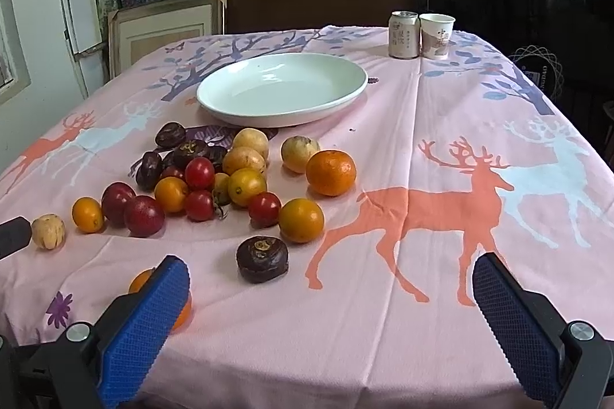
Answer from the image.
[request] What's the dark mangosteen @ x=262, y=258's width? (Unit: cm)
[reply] 4
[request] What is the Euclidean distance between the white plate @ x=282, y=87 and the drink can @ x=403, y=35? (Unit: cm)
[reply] 27
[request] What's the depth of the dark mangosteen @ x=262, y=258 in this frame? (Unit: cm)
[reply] 25
